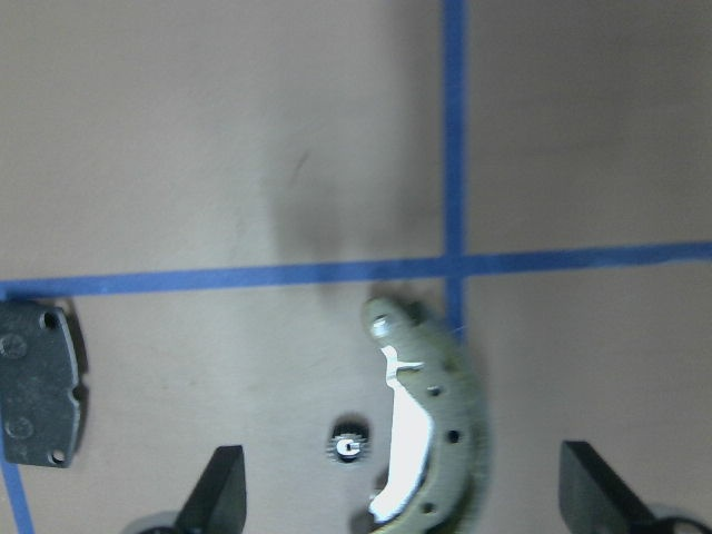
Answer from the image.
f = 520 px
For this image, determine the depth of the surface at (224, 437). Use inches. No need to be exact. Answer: Roughly 12 inches from the viewpoint.
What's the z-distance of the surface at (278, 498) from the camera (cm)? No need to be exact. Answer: Close to 30 centimeters.
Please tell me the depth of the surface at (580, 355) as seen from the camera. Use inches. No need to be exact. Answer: The depth is 11 inches.
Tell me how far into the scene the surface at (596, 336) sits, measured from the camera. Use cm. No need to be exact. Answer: The camera is 27 centimeters from the surface at (596, 336).
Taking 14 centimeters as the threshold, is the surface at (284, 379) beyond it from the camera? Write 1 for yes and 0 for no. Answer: 1
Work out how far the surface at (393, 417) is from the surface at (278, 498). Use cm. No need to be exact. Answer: About 9 centimeters apart.
